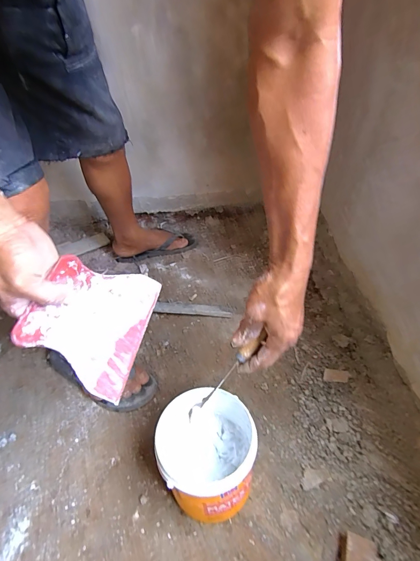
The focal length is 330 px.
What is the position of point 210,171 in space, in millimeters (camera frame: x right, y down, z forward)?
(3, -373, 1138)

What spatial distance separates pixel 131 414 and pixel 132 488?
5.51 inches

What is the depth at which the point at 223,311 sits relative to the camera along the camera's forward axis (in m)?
0.884

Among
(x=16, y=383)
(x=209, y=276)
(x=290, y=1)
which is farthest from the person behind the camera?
(x=209, y=276)

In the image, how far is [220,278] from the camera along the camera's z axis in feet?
3.327

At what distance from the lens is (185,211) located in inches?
48.79

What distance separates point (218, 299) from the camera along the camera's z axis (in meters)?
0.949

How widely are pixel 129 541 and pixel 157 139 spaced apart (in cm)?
99.2

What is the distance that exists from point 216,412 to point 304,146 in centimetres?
47.3

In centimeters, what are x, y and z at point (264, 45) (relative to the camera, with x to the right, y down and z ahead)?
(5.0, -21.3, 30.1)

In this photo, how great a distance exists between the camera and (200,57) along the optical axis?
899mm

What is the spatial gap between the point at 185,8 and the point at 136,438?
1011mm

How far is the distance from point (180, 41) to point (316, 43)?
747mm

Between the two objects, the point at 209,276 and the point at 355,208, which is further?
the point at 209,276

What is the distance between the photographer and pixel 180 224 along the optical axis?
1247 millimetres

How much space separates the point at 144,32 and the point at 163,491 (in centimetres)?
105.1

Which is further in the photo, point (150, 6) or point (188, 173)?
point (188, 173)

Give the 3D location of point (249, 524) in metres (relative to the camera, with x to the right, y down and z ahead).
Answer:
(0.066, 0.402, 0.546)

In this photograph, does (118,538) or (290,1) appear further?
(118,538)

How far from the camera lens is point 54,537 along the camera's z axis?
538mm

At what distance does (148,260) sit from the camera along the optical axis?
1088 millimetres

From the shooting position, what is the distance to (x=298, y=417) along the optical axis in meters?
0.682

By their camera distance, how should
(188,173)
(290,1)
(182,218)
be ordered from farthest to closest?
(182,218)
(188,173)
(290,1)
